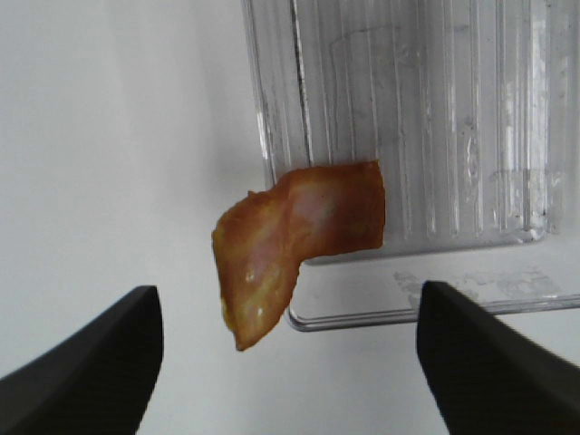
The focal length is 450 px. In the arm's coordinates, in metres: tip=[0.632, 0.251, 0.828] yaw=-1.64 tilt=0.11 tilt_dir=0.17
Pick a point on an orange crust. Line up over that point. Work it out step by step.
Orange crust: at (323, 210)
Spot straight below the gripper: (289, 258)
Error right in the picture ≈ 0.015 m
Error up in the picture ≈ 0.003 m
Picture right, in the arm's axes = (cos(yaw), sin(yaw)) = (cos(-1.64), sin(-1.64)) = (-0.069, -0.998)
Picture up, in the arm's axes = (-sin(yaw), cos(yaw)) = (0.998, -0.069)
Move = error right × picture right + error up × picture up = 0.015 × (-0.069, -0.998) + 0.003 × (0.998, -0.069) = (0.002, -0.015) m
Goal = tip + move = (0.632, 0.251) + (0.002, -0.015) = (0.634, 0.236) m
Distance to move = √(0.002² + (-0.015)²) = 0.015 m
Lined up before moving (within 0.02 m)? 0.015 < 0.02, so yes
